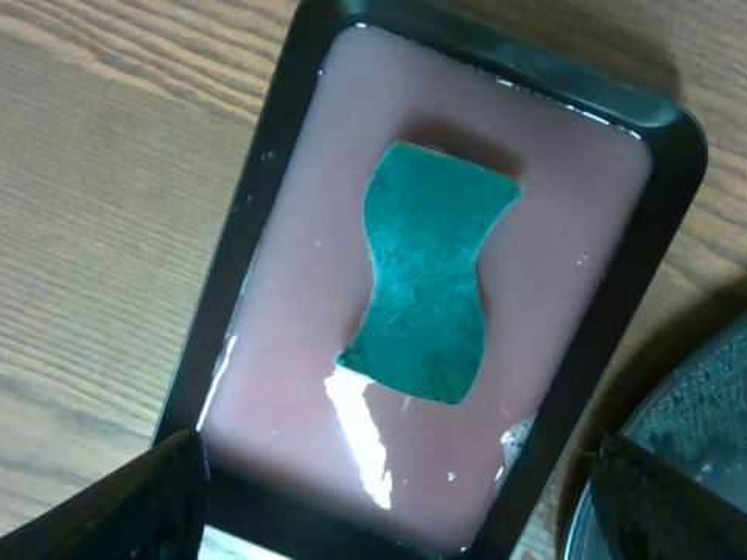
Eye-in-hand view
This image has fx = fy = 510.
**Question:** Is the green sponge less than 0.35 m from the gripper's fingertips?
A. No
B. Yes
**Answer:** B.

